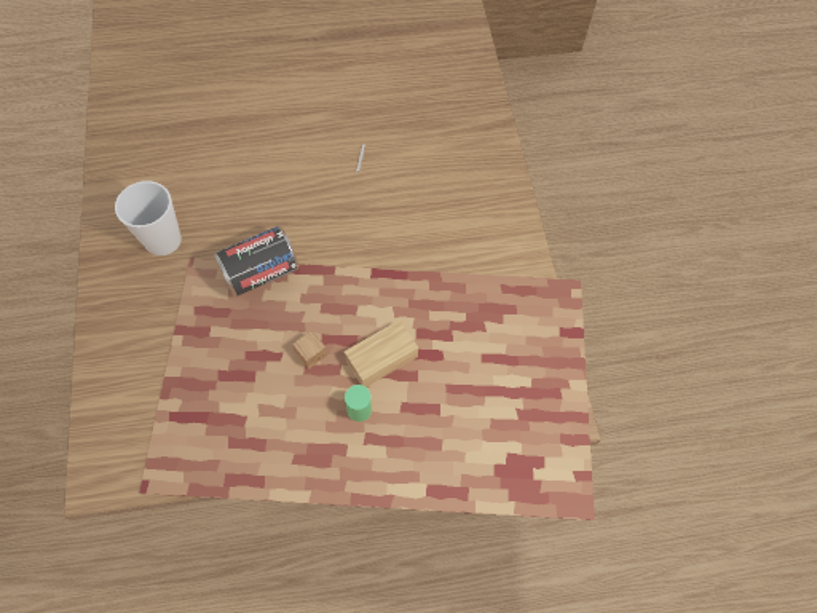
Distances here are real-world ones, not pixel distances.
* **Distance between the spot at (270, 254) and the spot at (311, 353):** 0.16 m
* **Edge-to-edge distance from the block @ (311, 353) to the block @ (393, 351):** 0.03 m
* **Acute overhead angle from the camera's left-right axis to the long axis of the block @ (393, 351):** 32 deg
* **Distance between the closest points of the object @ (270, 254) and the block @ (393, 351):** 0.16 m
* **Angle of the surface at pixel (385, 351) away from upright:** 90 deg
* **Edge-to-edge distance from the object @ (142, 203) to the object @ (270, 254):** 0.08 m
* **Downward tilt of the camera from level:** 64 deg
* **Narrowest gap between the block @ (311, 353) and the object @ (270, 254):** 0.11 m
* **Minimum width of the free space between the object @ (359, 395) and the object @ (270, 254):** 0.22 m
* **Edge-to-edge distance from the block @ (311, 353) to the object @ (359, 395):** 0.08 m
